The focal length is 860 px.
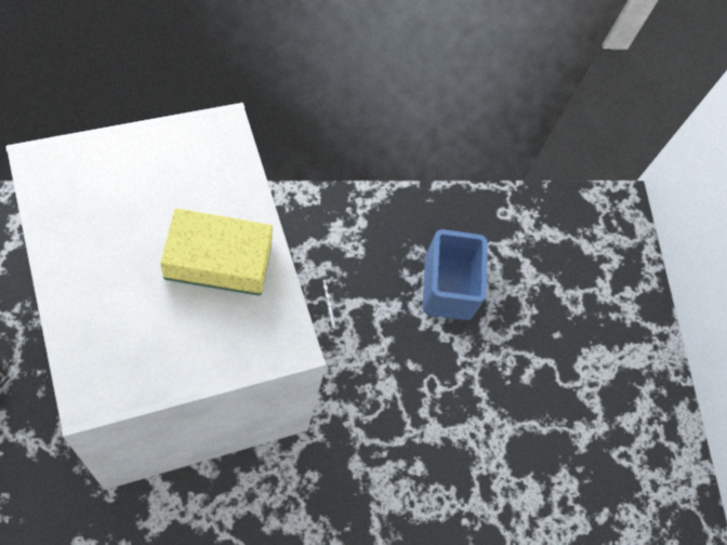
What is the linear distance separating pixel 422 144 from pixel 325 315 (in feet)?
2.20

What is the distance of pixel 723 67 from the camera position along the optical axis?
2463 millimetres

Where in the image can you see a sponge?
(216, 251)

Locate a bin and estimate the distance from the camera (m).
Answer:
(454, 275), 1.144 m

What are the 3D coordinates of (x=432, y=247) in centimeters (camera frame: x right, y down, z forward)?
(8.9, -3.3, 110.5)

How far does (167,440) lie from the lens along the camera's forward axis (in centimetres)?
87.4

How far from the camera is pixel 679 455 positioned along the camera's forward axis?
108.2cm

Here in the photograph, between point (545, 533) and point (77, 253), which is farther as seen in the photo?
point (545, 533)

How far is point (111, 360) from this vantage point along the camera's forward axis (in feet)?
2.58

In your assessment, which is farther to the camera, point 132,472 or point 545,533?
point 545,533

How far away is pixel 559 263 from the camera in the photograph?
117.6 cm

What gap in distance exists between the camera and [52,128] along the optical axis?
1.53 m

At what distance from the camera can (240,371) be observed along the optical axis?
2.615 ft

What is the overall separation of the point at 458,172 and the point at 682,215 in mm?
692

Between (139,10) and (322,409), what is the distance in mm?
663

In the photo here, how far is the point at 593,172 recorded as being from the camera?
2.25m

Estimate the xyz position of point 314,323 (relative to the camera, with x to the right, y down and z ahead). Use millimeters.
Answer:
(-62, 65, 1094)

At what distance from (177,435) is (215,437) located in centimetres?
6.4
